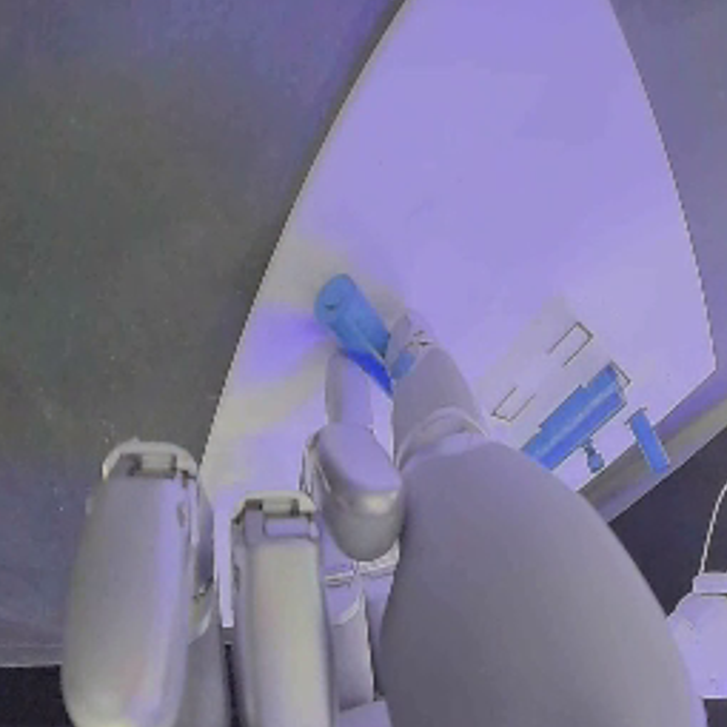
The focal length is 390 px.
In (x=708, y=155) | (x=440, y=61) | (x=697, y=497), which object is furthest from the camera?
(x=697, y=497)

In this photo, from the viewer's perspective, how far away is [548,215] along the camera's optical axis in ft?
0.405

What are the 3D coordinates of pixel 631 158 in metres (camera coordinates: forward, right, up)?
(0.114, 0.093, 0.066)

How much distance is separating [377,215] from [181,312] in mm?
64

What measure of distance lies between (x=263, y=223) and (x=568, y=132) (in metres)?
0.095

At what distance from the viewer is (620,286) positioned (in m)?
0.156

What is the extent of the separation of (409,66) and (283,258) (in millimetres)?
54

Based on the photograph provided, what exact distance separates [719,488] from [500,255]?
75.5cm

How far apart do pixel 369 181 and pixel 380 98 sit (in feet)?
0.062

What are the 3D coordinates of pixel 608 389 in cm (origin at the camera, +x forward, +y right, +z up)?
(16.6, 12.2, -0.6)

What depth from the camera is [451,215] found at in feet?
0.382

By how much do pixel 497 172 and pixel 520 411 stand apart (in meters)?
0.103

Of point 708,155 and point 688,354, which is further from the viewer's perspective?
point 688,354

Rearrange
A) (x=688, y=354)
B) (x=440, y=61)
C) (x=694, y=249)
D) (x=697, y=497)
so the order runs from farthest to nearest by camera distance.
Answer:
(x=697, y=497)
(x=688, y=354)
(x=694, y=249)
(x=440, y=61)

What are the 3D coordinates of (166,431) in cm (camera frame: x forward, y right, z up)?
(14.1, -7.8, -1.8)

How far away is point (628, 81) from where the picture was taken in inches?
3.75

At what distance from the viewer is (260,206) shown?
4.10 inches

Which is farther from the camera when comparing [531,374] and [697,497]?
[697,497]

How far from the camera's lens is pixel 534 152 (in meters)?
0.108

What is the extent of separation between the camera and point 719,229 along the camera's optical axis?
0.483 ft

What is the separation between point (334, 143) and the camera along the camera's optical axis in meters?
0.096

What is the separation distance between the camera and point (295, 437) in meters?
0.163
